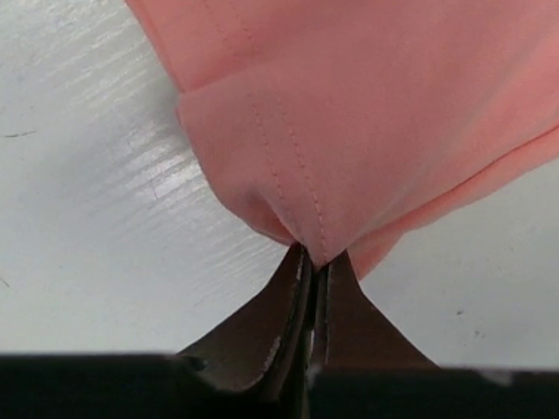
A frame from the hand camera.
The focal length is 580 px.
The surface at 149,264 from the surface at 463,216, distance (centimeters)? 12.1 cm.
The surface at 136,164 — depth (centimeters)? 19.9 cm.
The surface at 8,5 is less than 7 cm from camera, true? No.
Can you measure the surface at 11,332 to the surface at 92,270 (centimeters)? 3.9 cm.
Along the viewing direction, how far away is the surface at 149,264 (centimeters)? 21.7 cm.
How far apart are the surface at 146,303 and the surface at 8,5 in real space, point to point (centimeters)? 11.1 cm.
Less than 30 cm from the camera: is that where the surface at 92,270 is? Yes.
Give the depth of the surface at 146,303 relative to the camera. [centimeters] 22.4 cm.
